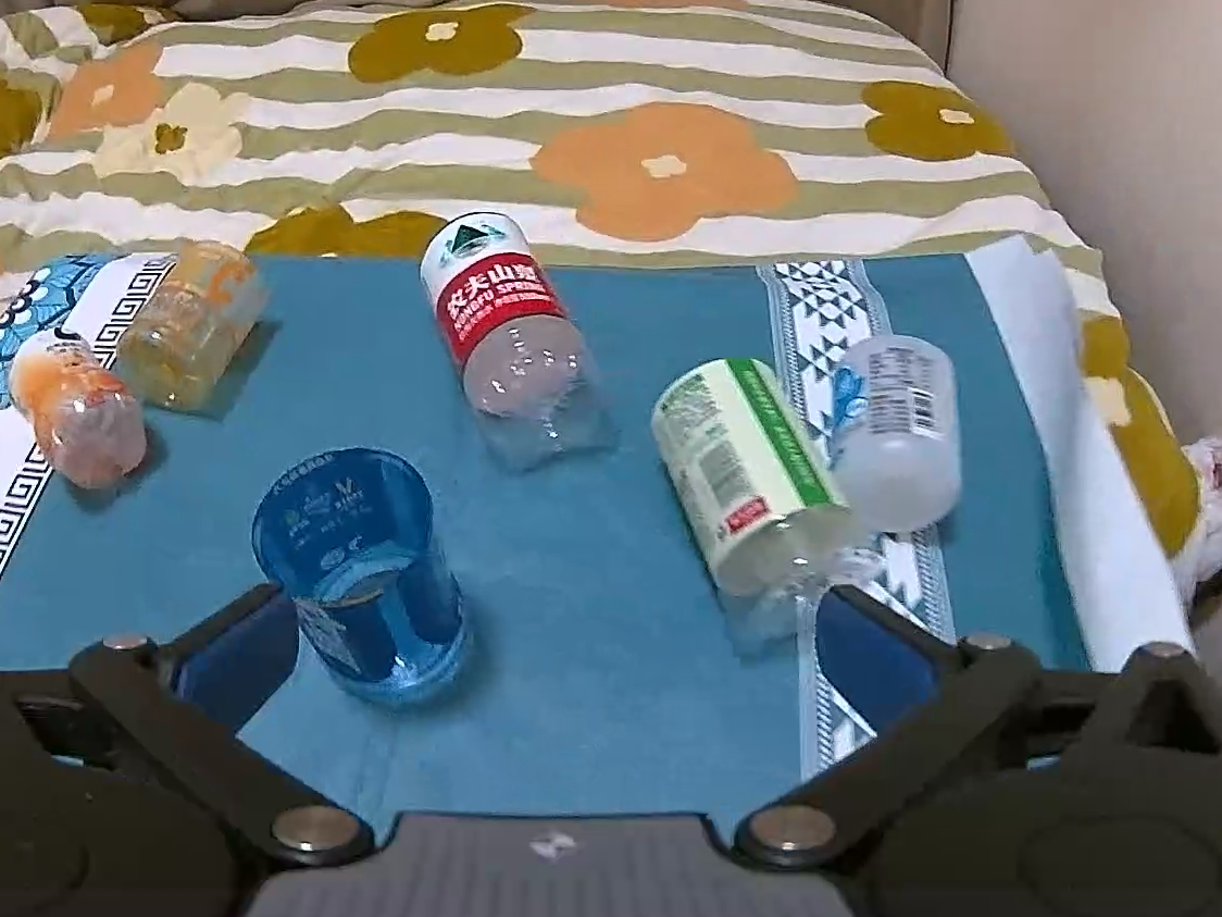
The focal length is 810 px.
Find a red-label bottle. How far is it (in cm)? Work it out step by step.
Position in the image: (512, 358)
Edges: (452, 360), (567, 315)
Span in the image = √((567 − 452)² + (360 − 315)²) = 123 px
Physical span ≈ 5.7 cm
Depth = focal length × physical span / span in the image = 810 × 5.7 / 123 = 37.5 cm
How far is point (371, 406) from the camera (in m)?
0.413
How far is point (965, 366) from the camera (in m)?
0.415
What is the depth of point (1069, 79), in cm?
90.4
